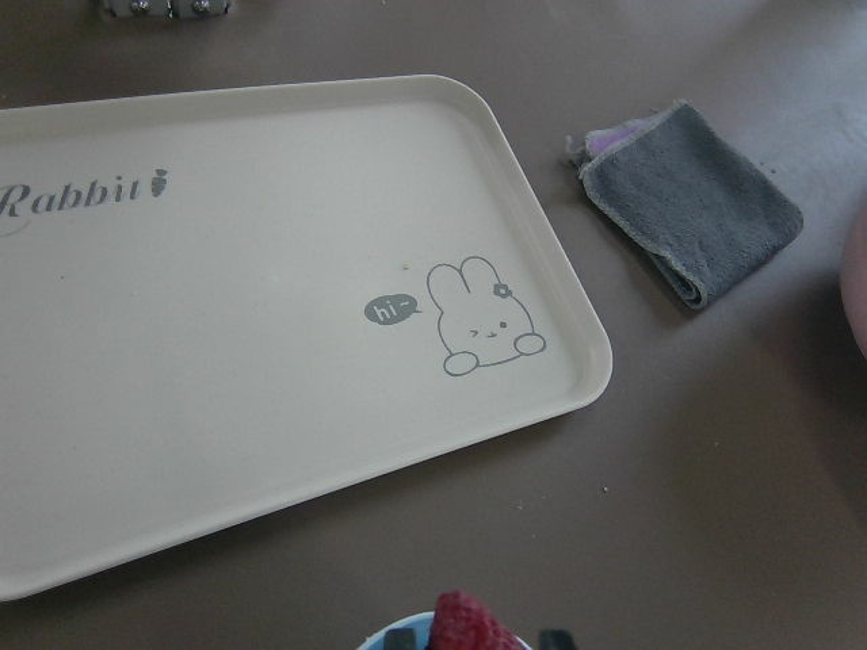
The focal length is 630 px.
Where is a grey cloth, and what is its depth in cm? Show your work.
Location: (682, 192)
Opposite edges: (622, 125), (755, 270)
Size in pixels = √((755 − 622)² + (270 − 125)²) = 197 px
Actual size ≈ 12.6 cm
Depth = focal length × actual size ÷ size in pixels = 630 × 12.6 ÷ 197 = 40.3 cm
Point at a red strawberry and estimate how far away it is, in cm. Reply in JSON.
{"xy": [465, 626], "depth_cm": 15.1}
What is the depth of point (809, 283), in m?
0.41
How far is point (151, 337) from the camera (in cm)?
28.2
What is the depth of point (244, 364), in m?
0.29
